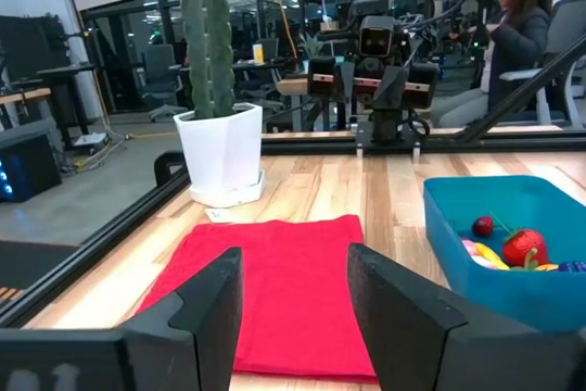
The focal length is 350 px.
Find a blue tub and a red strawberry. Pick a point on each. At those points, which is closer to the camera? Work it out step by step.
Blue tub: pixel (552, 300), depth ≈ 25.5 cm
Red strawberry: pixel (525, 240), depth ≈ 34.0 cm
Comparison: 25.5 < 34.0
Answer: blue tub
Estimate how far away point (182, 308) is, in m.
0.066
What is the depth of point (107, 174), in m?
3.405
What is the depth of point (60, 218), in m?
2.570
